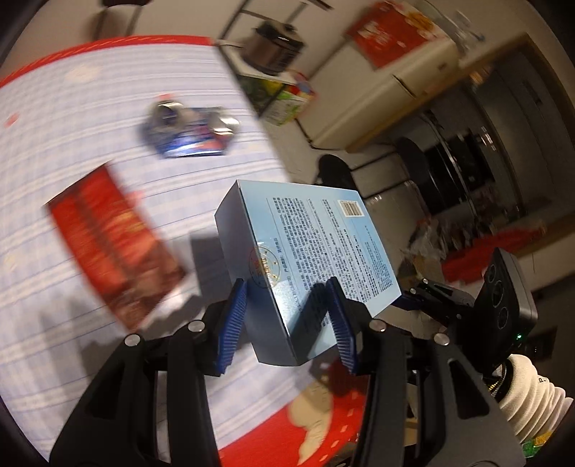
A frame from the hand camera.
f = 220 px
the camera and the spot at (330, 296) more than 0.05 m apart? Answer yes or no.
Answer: yes
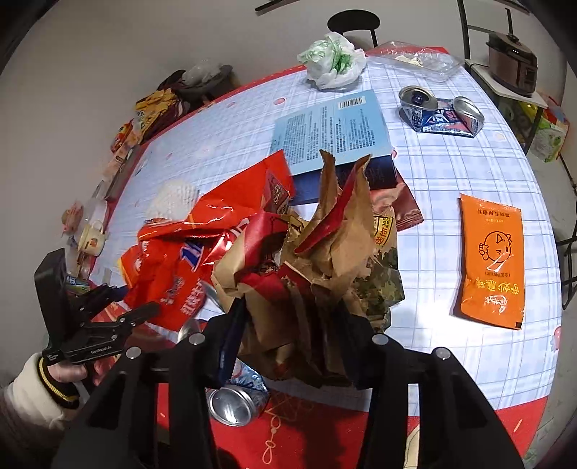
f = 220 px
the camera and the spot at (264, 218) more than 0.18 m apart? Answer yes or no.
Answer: no
